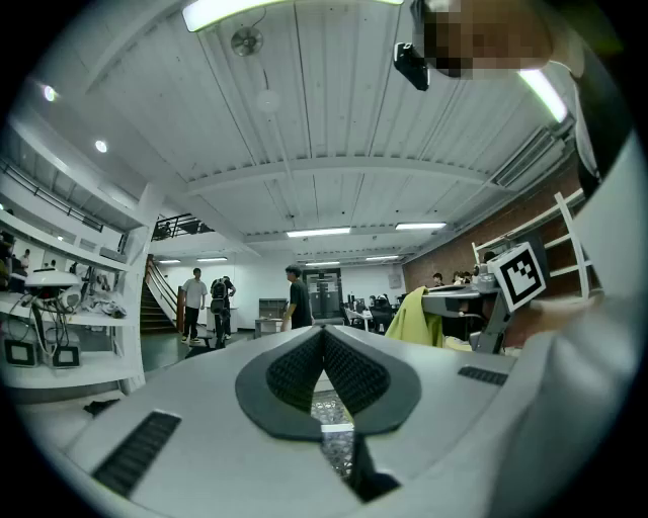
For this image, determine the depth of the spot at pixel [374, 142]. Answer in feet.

4.8 feet.

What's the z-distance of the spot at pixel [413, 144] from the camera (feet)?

4.7 feet.

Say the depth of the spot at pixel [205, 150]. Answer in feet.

4.3 feet.

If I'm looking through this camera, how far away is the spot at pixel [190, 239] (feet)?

11.8 feet.

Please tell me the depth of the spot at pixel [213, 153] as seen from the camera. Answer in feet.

4.5 feet.

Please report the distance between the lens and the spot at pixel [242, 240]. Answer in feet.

11.3 feet.

